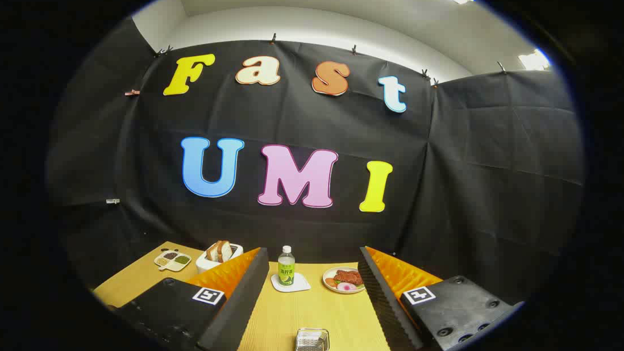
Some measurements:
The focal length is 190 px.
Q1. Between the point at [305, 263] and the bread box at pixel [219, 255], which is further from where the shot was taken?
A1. the point at [305, 263]

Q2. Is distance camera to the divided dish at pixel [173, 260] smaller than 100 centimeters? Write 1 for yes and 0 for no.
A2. 1

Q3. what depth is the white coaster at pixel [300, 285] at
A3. 0.599 meters

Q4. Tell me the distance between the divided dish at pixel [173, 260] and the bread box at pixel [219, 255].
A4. 0.351 meters

